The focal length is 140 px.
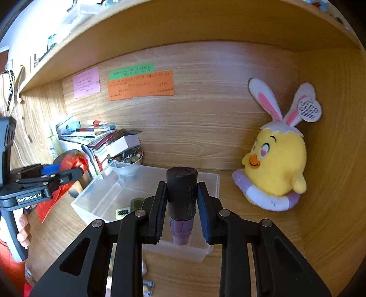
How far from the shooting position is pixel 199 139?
374mm

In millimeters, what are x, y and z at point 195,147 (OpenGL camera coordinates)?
(41, 10, -387)

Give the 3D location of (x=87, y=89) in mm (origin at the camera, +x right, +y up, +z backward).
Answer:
(-308, 207, -367)

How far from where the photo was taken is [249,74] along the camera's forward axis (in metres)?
0.26

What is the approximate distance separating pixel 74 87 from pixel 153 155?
0.39 metres

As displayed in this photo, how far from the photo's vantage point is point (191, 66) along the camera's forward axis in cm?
28.4

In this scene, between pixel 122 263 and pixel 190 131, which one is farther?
pixel 190 131

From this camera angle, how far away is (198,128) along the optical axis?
0.36 meters

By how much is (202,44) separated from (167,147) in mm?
290

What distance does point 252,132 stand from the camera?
1.071 ft

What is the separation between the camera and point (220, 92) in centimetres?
30.0

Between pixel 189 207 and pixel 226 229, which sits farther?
pixel 189 207

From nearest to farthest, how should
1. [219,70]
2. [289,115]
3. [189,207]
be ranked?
[189,207], [289,115], [219,70]

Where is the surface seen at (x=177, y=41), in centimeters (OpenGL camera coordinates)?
(-0.7, 24.8, -24.9)

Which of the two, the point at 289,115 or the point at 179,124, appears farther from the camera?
the point at 179,124

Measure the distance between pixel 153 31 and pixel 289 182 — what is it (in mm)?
356

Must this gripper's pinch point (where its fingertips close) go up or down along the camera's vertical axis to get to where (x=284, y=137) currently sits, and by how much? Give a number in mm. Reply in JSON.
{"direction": "up", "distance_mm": 61}

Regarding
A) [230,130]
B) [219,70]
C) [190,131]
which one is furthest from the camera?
[190,131]

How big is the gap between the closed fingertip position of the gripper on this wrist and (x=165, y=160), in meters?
0.30

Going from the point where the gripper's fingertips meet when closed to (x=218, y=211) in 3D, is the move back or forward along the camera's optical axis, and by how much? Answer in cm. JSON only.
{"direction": "back", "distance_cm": 4.8}

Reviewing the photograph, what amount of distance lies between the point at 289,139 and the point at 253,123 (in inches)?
5.13

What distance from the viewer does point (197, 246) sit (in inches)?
8.20

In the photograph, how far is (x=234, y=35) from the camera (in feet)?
0.66

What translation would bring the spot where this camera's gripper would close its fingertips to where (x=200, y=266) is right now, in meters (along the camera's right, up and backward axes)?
(0.033, -0.152, -0.045)

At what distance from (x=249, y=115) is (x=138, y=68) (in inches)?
11.90

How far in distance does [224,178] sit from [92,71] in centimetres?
51.6

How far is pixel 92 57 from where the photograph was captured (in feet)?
0.79
